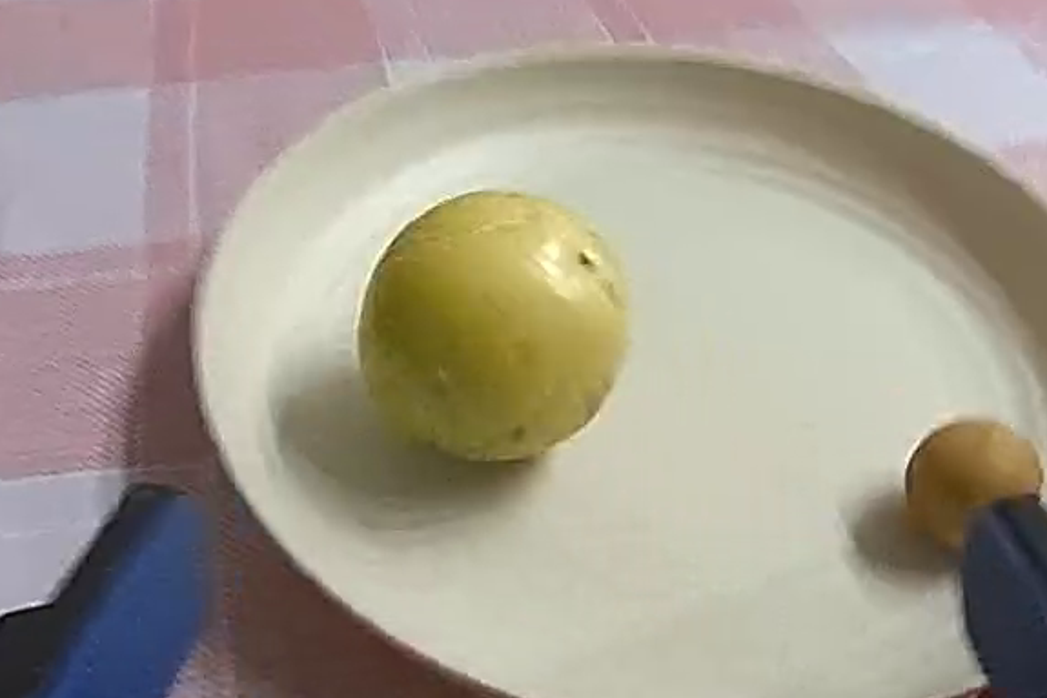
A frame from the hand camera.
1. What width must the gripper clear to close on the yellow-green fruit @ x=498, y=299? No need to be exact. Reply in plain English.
Probably around 2 inches.
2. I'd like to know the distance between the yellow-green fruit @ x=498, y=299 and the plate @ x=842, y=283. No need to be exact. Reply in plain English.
I get 4 inches.
